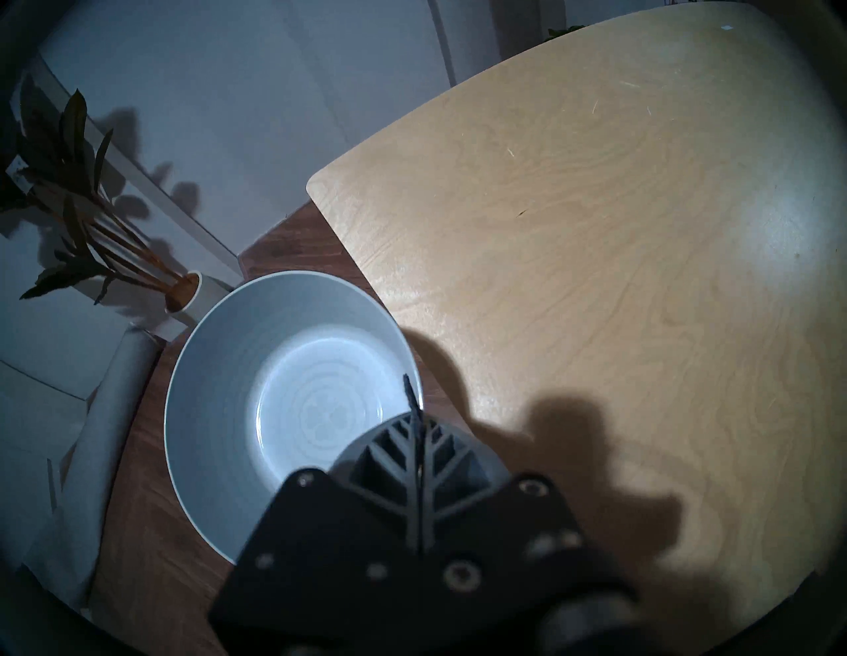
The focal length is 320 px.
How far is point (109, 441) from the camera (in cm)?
117.8
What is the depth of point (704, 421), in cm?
13.9
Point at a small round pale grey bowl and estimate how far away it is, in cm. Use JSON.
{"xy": [295, 365], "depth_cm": 16.9}
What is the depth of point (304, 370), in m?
0.167
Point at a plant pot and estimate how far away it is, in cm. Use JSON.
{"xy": [189, 301], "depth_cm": 116.2}
